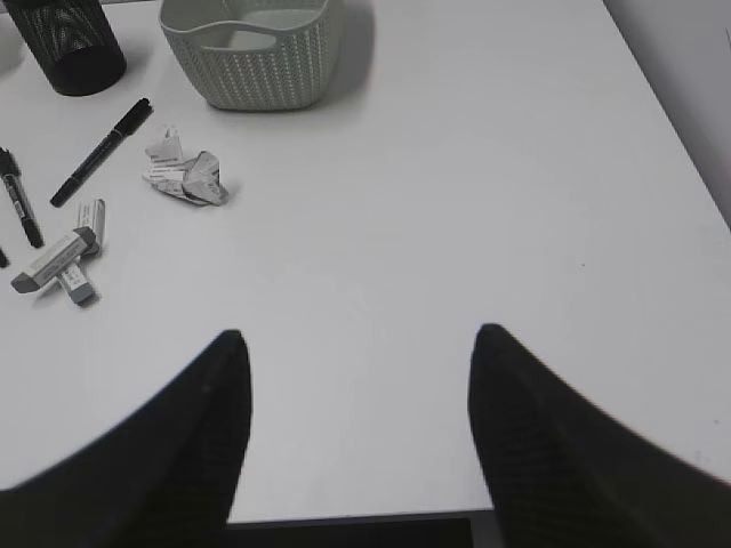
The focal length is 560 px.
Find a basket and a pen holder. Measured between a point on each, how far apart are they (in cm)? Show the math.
Basket: pixel (249, 54), depth ≈ 47.1 cm
Pen holder: pixel (70, 39), depth ≈ 53.1 cm
Gap across the image ≈ 18.4 cm
Depth gap = 53.1 - 47.1 = 6.0 cm
Distance = √(gap across the image² + depth gap²) = √(18.4² + 6.0²) = 19.4 cm
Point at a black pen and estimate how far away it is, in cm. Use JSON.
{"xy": [141, 111], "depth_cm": 54.1}
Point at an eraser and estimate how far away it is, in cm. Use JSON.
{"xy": [49, 265], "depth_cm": 41.1}
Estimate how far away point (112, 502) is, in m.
0.063
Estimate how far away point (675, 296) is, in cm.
38.6
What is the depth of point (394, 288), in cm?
40.5
